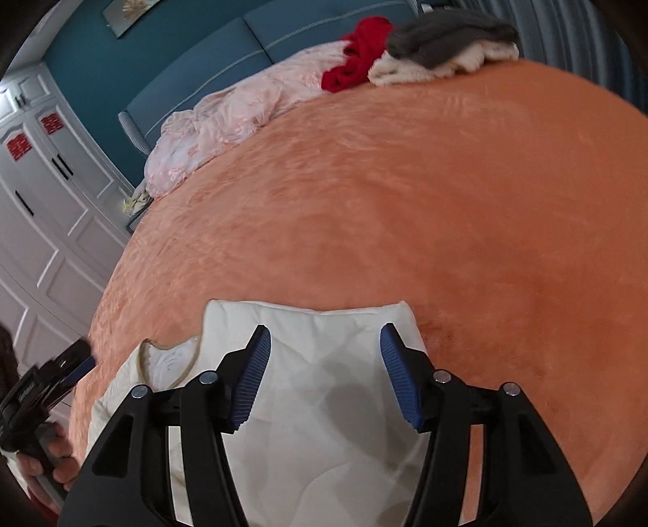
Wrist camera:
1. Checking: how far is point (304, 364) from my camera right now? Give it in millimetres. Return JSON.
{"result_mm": 171}
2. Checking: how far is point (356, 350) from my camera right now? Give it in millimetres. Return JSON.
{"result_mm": 163}
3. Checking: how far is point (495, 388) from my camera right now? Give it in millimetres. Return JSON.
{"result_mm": 109}
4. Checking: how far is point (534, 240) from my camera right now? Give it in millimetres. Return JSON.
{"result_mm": 149}
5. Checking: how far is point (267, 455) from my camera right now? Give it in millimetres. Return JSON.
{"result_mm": 138}
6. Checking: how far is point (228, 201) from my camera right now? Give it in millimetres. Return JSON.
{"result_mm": 461}
